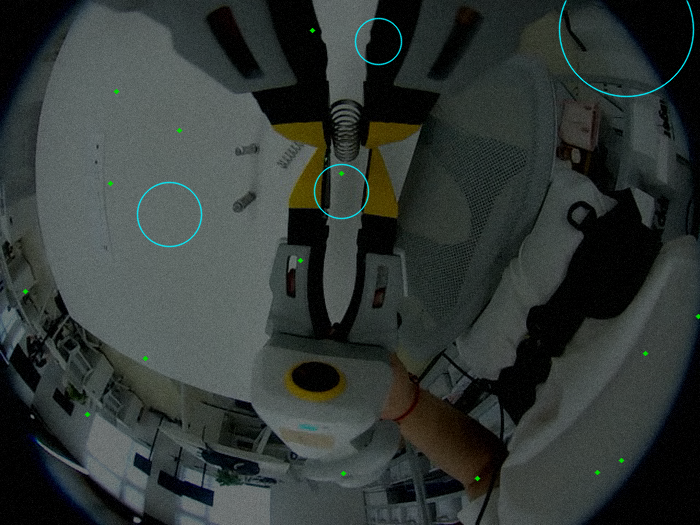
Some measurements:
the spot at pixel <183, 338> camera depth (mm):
447
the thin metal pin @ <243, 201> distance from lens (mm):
273
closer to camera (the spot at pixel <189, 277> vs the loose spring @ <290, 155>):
loose spring @ <290, 155>
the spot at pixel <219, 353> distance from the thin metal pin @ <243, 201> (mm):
417
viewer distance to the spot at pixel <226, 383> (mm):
541
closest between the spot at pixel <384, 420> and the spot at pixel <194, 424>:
spot at pixel <384, 420>
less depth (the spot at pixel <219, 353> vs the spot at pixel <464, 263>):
spot at pixel <464, 263>
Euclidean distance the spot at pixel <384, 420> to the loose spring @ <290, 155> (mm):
312
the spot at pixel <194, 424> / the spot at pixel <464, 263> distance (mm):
2937
